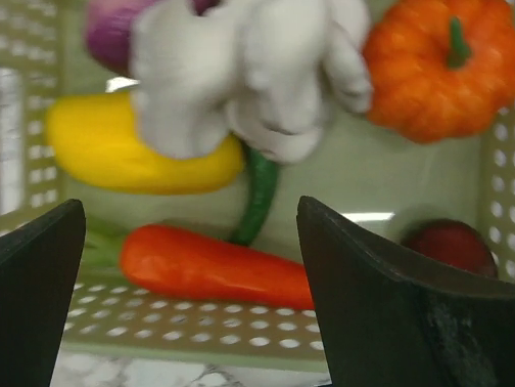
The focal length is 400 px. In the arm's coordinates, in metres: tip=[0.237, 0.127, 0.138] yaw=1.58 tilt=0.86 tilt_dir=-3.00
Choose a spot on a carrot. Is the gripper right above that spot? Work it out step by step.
Carrot: at (173, 261)
Going straight down, the gripper lands at: (216, 188)
Offset right in the image ≈ -0.025 m
Offset up in the image ≈ -0.043 m
Image right, in the arm's axes = (cos(yaw), sin(yaw)) = (cos(1.58), sin(1.58)) = (-0.009, 1.000)
Image up, in the arm's axes = (-sin(yaw), cos(yaw)) = (-1.000, -0.009)
Move = offset right × image right + offset up × image up = -0.025 × (-0.009, 1.000) + (-0.043) × (-1.000, -0.009) = (0.043, -0.025) m
Target = tip + move = (0.237, 0.127) + (0.043, -0.025) = (0.280, 0.102) m
Length of the move = √(0.043² + (-0.025)²) = 0.050 m
Lined up (within 0.02 m)? 0.050 ≥ 0.02, so no
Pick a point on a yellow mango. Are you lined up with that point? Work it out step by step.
Yellow mango: at (97, 145)
Going straight down, the gripper lands at: (216, 188)
Offset right in the image ≈ -0.064 m
Offset up in the image ≈ 0.024 m
Image right, in the arm's axes = (cos(yaw), sin(yaw)) = (cos(1.58), sin(1.58)) = (-0.009, 1.000)
Image up, in the arm's axes = (-sin(yaw), cos(yaw)) = (-1.000, -0.009)
Move = offset right × image right + offset up × image up = -0.064 × (-0.009, 1.000) + 0.024 × (-1.000, -0.009) = (-0.023, -0.064) m
Target = tip + move = (0.237, 0.127) + (-0.023, -0.064) = (0.214, 0.063) m
Length of the move = √((-0.023)² + (-0.064)²) = 0.068 m
Lined up (within 0.02 m)? 0.068 ≥ 0.02, so no
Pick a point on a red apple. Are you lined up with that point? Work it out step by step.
Red apple: at (447, 241)
Going straight down, the gripper lands at: (216, 188)
Offset right in the image ≈ 0.126 m
Offset up in the image ≈ -0.030 m
Image right, in the arm's axes = (cos(yaw), sin(yaw)) = (cos(1.58), sin(1.58)) = (-0.009, 1.000)
Image up, in the arm's axes = (-sin(yaw), cos(yaw)) = (-1.000, -0.009)
Move = offset right × image right + offset up × image up = 0.126 × (-0.009, 1.000) + (-0.030) × (-1.000, -0.009) = (0.029, 0.126) m
Target = tip + move = (0.237, 0.127) + (0.029, 0.126) = (0.266, 0.253) m
Length of the move = √(0.029² + 0.126²) = 0.129 m
Lined up (within 0.02 m)? 0.129 ≥ 0.02, so no
